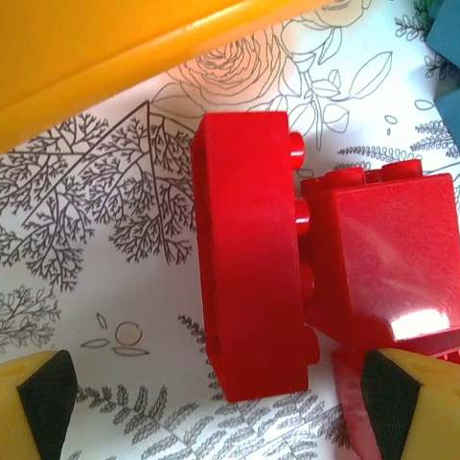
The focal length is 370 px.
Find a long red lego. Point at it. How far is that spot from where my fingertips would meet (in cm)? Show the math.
Where the fingertips would meet: pixel (218, 367), depth ≈ 9.4 cm
Long red lego: pixel (251, 287), depth ≈ 8.2 cm
Ahead = object depth - fingertip depth = 8.2 - 9.4 = -1.2 cm
Right of the fingertips ≈ 0.7 cm
Down from the fingertips ≈ -2.2 cm
Straight-line distance = √(ahead² + right² + down²) = √((-1.2)² + 0.7² + (-2.2)²) = 2.6 cm
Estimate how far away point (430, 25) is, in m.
0.123
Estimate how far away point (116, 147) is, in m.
0.108
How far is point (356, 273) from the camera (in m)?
0.087
